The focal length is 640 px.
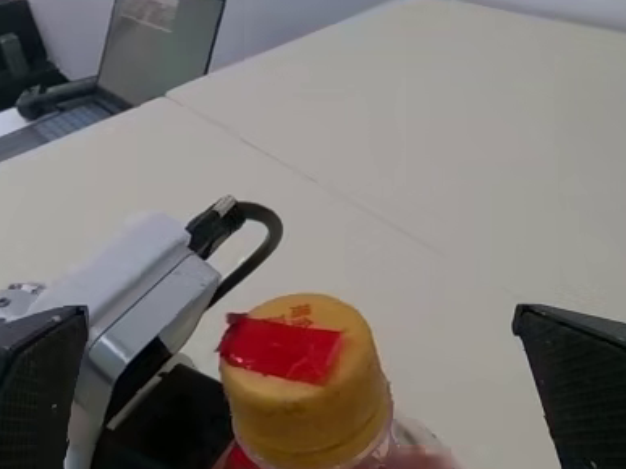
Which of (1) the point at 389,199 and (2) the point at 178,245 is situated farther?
(1) the point at 389,199

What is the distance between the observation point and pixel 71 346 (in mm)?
91

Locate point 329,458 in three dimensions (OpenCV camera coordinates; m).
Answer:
(0.003, 0.040, 0.114)

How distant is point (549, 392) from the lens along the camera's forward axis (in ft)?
0.32

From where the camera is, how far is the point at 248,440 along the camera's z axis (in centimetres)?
11.7

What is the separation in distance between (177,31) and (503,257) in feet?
2.12

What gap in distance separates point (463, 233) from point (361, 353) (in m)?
0.34

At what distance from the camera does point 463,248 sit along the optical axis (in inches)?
16.86

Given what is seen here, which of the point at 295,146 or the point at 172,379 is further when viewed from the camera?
the point at 295,146

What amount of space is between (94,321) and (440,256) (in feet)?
1.02

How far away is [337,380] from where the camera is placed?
0.11 meters

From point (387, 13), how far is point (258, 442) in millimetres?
781

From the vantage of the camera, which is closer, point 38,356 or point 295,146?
point 38,356

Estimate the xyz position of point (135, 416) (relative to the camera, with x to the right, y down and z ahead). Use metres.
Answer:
(-0.050, 0.052, 0.175)

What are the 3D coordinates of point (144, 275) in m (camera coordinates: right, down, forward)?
(-0.041, 0.010, 0.154)

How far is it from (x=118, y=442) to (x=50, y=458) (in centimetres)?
9.7

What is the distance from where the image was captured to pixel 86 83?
101.3cm

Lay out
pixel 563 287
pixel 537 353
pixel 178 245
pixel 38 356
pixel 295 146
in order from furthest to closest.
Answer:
1. pixel 295 146
2. pixel 563 287
3. pixel 178 245
4. pixel 537 353
5. pixel 38 356

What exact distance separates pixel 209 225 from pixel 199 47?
28.96 inches

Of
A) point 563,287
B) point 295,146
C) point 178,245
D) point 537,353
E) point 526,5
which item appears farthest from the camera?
point 526,5

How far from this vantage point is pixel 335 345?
0.11m

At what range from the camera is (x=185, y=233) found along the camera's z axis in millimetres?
165

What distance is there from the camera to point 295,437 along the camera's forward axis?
0.11 m
